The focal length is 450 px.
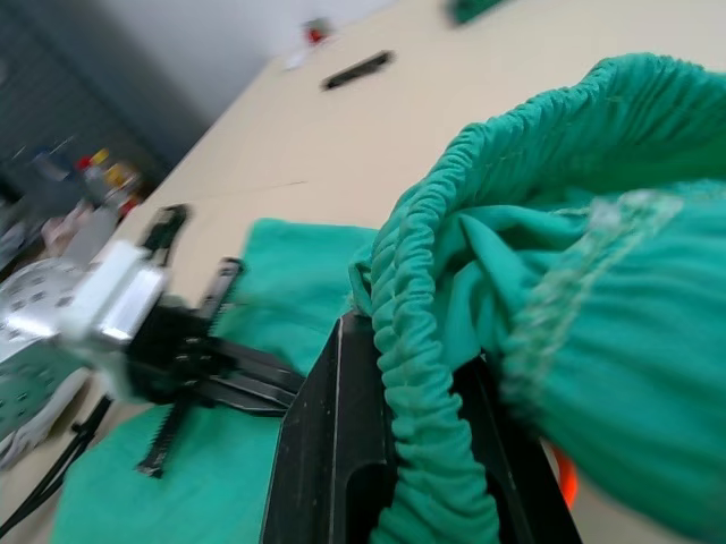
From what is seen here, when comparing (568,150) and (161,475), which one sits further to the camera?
(161,475)

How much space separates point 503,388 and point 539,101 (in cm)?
5.1

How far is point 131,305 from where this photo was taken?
0.178 m

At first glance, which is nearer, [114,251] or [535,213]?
[535,213]

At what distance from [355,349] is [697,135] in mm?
77

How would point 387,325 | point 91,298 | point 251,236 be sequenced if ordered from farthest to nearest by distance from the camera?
point 251,236 → point 91,298 → point 387,325

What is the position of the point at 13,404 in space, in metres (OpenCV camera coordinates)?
(-0.187, 0.073, 0.234)

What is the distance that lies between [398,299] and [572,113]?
0.158 feet

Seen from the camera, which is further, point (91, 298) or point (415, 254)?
point (91, 298)

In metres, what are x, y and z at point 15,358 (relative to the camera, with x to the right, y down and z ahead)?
(-0.174, 0.045, 0.219)

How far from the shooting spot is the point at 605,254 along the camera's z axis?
0.062 meters

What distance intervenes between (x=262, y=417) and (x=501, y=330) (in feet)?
0.595

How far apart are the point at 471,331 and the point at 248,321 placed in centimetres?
22.9

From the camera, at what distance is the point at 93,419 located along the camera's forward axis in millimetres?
339

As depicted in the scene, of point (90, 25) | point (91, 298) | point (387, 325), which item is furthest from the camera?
point (90, 25)

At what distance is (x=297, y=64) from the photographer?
73.7 centimetres

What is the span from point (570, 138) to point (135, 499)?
10.08 inches

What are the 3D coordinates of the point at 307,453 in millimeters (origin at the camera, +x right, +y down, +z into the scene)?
(-7, 25, 59)

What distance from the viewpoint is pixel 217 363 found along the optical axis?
0.732 feet

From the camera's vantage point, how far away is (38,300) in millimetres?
227

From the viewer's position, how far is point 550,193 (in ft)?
0.300

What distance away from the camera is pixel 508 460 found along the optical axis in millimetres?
57

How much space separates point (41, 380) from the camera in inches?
9.40
